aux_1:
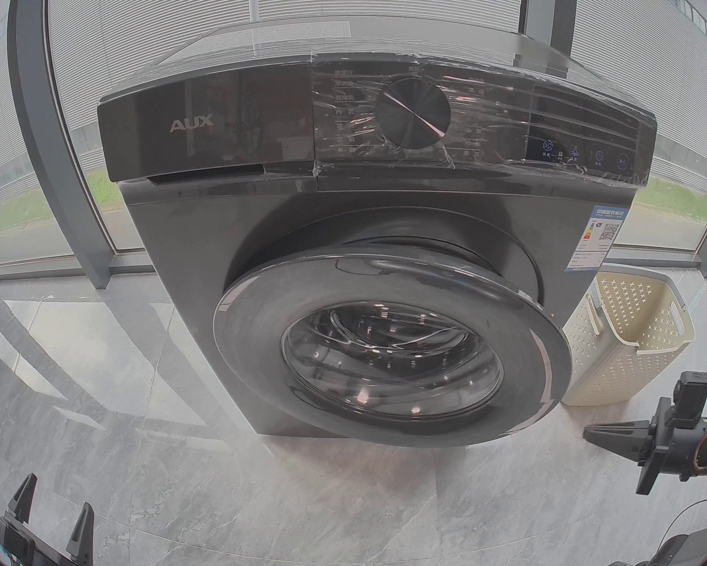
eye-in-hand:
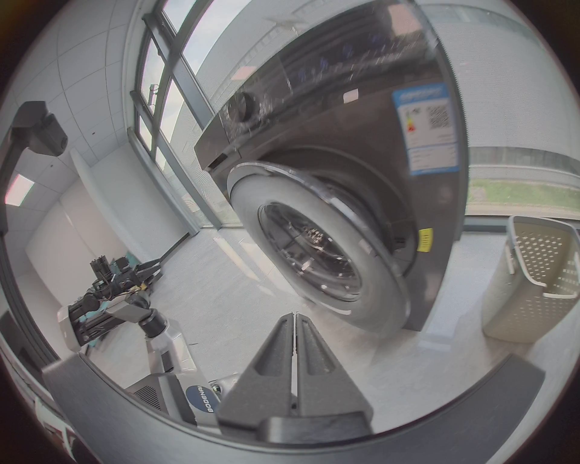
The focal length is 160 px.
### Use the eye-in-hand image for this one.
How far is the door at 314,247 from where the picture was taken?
Roughly 0.50 meters

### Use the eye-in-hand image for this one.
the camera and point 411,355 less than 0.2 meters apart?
No

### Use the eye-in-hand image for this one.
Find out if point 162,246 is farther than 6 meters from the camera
No

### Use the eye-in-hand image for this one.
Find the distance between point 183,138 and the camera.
Roughly 1.53 meters

